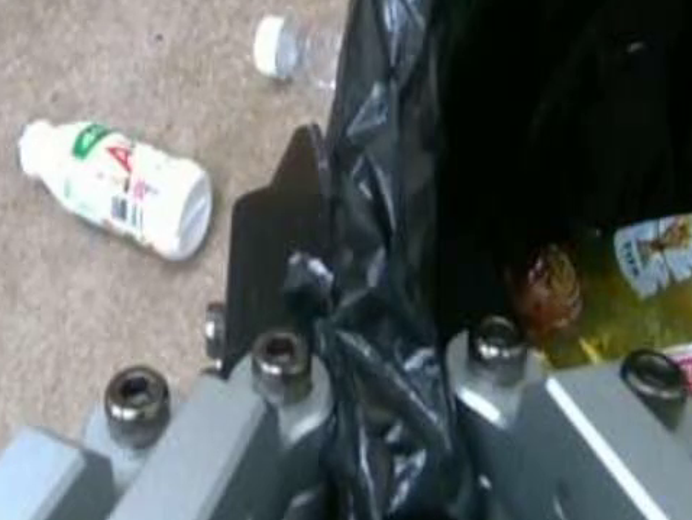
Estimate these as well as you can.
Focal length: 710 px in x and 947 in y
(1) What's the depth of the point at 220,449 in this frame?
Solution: 3.3 inches
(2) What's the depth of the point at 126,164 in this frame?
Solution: 17.1 inches
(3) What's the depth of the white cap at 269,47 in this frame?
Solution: 19.3 inches
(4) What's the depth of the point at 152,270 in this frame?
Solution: 18.0 inches
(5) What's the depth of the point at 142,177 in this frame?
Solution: 16.9 inches
